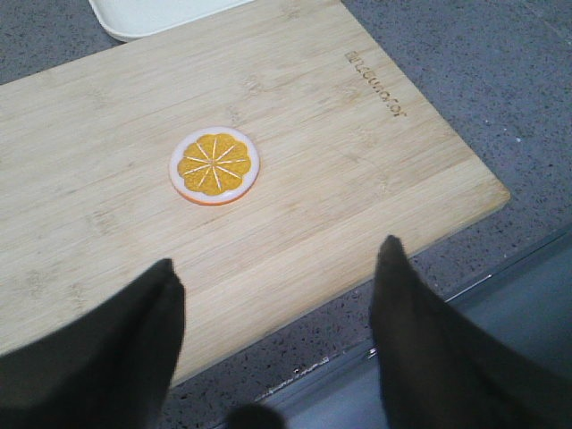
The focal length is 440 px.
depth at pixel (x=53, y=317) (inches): 9
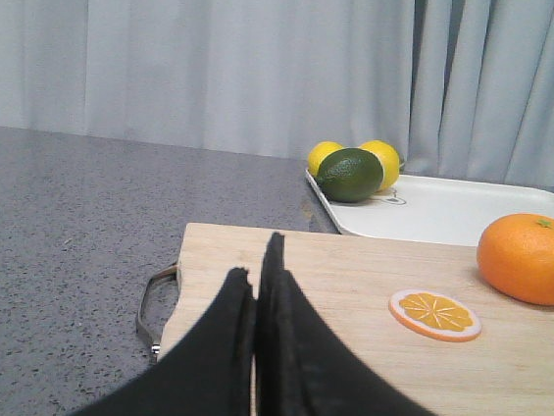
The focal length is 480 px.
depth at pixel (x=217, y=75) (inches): 29
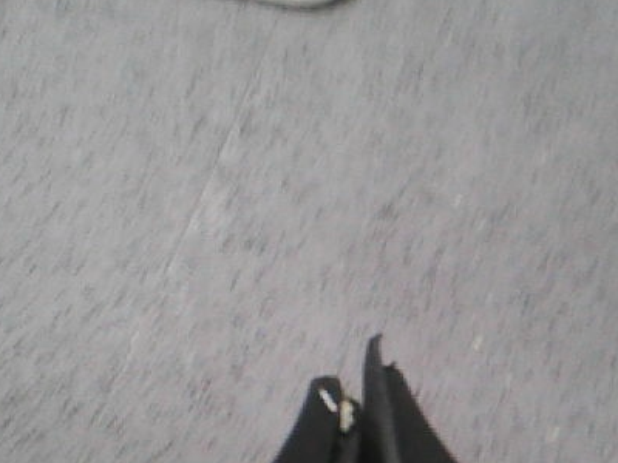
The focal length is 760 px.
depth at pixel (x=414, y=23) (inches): 17
